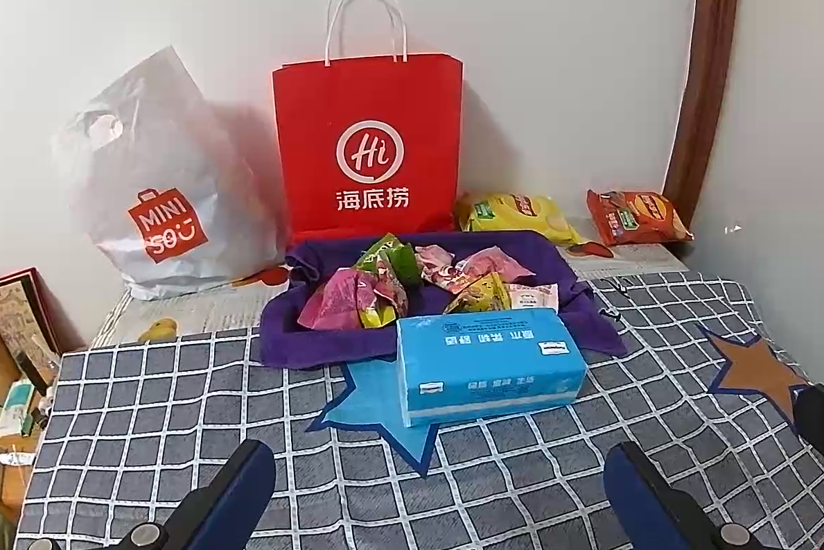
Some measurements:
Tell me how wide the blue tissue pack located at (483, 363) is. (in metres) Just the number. 0.091
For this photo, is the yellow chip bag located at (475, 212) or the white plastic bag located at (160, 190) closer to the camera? white plastic bag
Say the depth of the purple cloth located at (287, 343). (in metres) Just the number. 0.392
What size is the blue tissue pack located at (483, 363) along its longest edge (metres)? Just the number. 0.156
